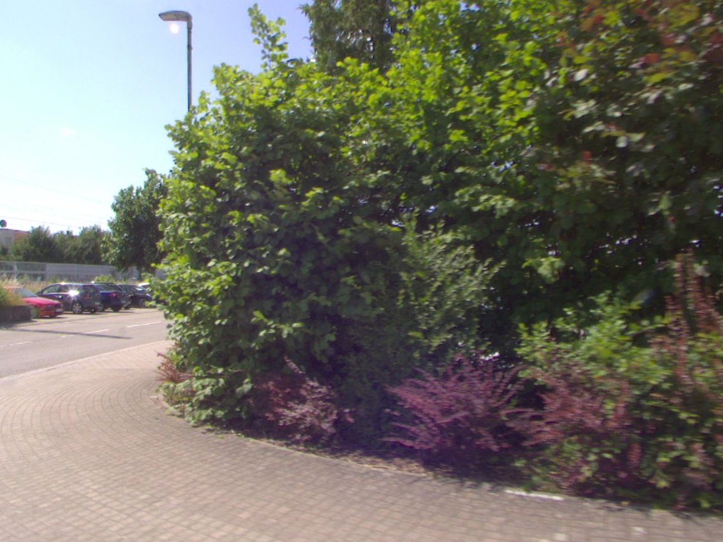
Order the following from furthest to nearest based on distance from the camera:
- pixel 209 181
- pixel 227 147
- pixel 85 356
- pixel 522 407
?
1. pixel 85 356
2. pixel 522 407
3. pixel 209 181
4. pixel 227 147

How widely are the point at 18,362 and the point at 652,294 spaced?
11.7 m

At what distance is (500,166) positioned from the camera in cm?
630

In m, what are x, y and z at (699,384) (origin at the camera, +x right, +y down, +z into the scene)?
(1.97, 0.64, 3.72)

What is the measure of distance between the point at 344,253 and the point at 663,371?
2728 mm

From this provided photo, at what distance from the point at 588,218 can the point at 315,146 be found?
8.43ft

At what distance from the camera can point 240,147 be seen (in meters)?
5.85

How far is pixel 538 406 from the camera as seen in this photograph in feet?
24.2

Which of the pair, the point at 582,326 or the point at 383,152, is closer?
the point at 582,326

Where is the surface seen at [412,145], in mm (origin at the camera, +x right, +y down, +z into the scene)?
(513, -1244, 6408)

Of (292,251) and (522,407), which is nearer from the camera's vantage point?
(292,251)

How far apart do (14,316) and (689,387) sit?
23753 mm

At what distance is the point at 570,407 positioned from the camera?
25.4 ft

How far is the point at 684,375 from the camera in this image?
3827 millimetres

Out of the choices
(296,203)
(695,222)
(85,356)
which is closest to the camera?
(695,222)

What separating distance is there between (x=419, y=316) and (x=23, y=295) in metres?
22.7

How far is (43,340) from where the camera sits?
16003mm

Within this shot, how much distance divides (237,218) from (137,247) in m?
34.8

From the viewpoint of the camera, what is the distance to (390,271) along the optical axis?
5.75m

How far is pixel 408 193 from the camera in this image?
647cm

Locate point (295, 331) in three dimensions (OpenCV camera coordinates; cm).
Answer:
(-61, 53, 553)

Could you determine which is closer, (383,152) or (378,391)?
(378,391)

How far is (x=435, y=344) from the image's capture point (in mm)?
5118
